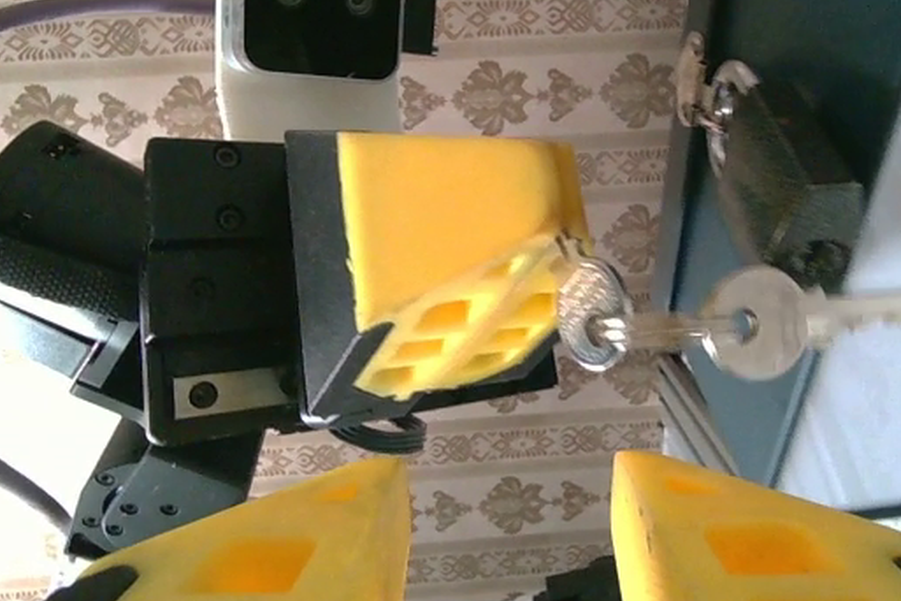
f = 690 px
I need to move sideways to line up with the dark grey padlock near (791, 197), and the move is 0.040 m to the right.
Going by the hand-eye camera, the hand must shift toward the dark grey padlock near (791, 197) up.
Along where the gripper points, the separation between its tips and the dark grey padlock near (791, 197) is 0.020 m.
